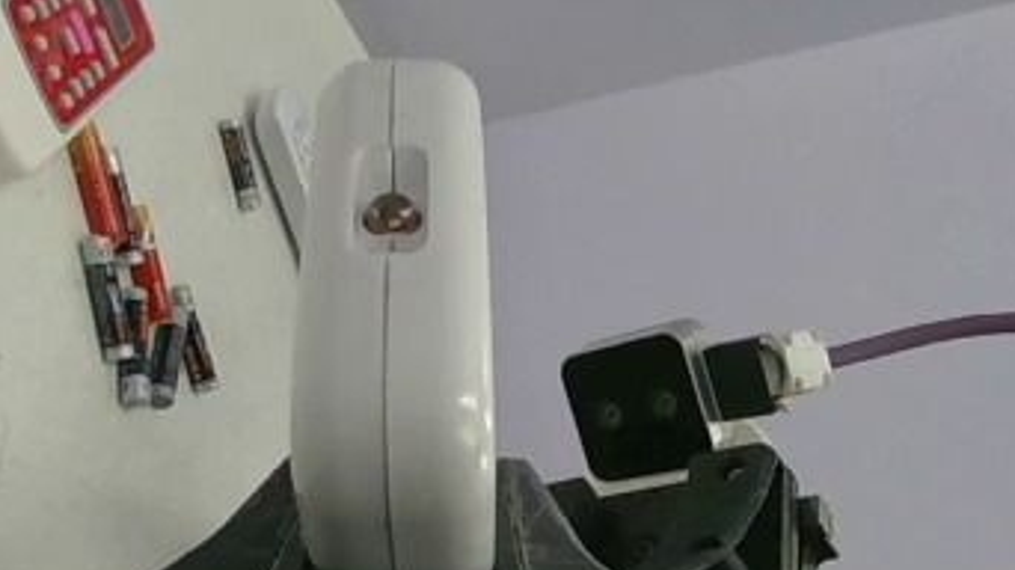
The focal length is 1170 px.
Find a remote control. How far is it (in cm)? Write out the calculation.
Pixel: (390, 357)
Edges: (295, 485), (494, 485)
Apparent size = 494 - 295 = 199 px
Real size ~ 1.7 cm
Depth = focal length * real size / apparent size = 1170 * 1.7 / 199 = 10.0 cm
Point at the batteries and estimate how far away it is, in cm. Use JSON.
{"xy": [138, 313], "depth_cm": 40.8}
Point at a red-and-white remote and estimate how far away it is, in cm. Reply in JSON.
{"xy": [43, 46], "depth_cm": 36.1}
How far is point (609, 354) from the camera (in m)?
0.346
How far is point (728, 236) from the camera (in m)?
0.919
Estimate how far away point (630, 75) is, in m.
0.953
